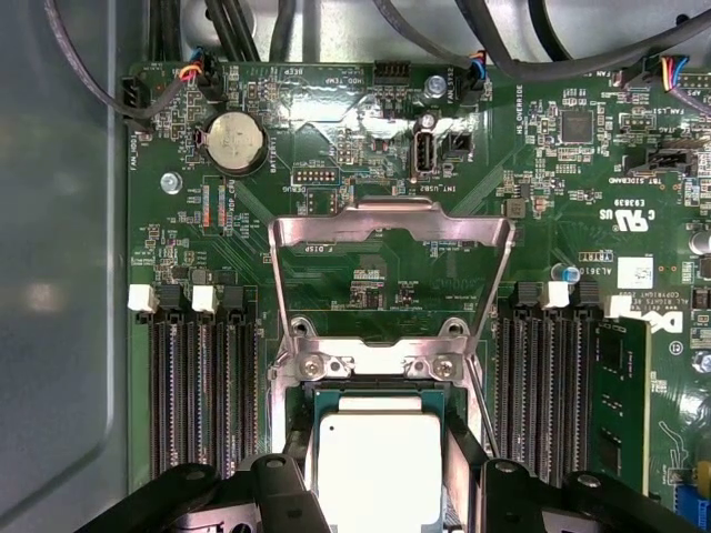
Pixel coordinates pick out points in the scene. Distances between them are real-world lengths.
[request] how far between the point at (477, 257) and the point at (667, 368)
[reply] ~82 mm
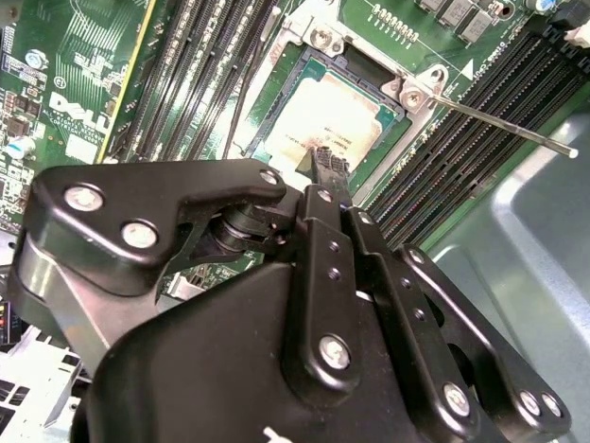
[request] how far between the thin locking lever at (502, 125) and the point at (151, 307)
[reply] ~117 mm
